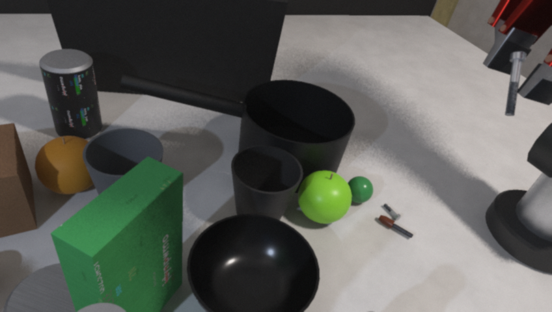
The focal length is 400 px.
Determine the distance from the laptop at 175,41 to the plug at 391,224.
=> roughly 43.4 centimetres
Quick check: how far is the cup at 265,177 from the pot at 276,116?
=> roughly 16.8 centimetres
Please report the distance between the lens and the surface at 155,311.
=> roughly 40.8 centimetres
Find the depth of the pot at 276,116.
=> roughly 69.0 centimetres
